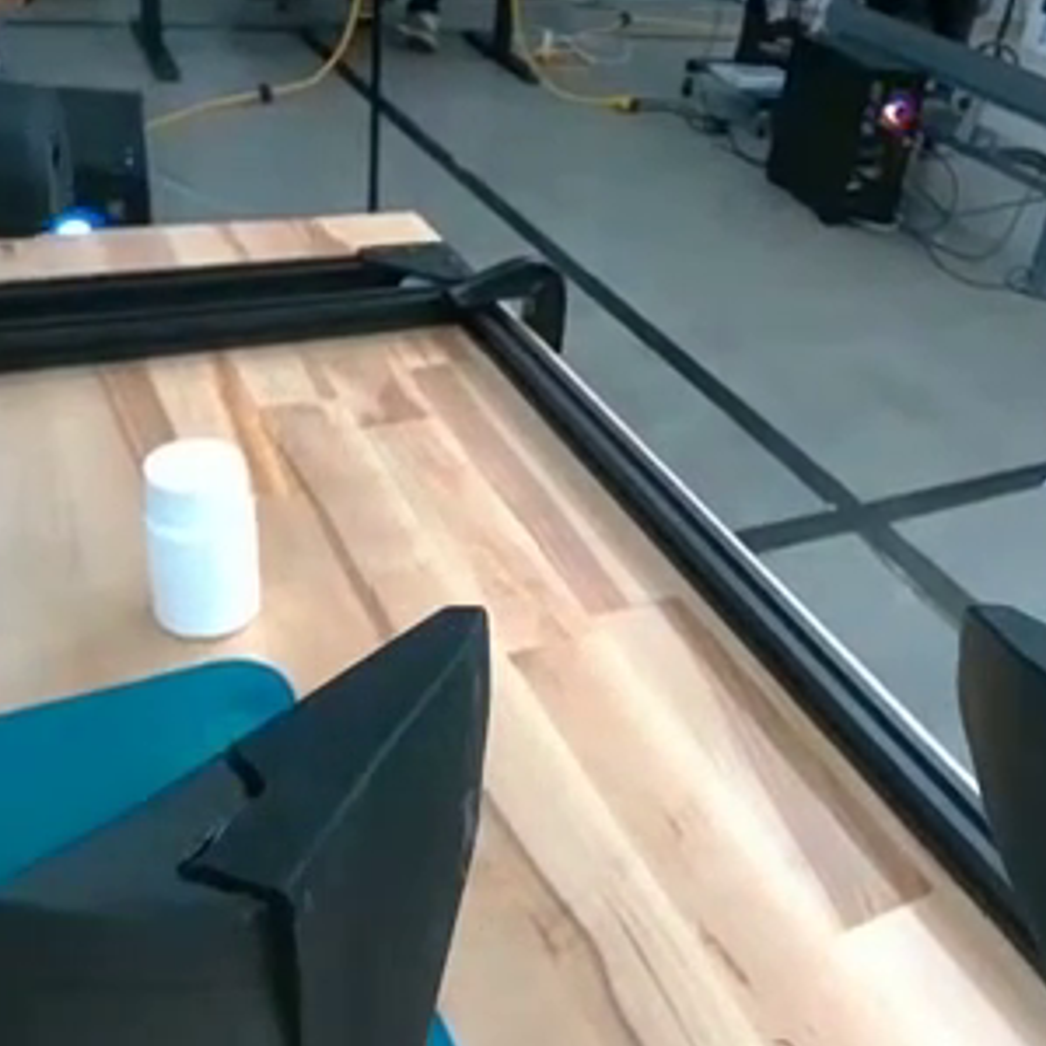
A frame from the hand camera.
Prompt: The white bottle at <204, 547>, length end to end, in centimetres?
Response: 7.8 cm.

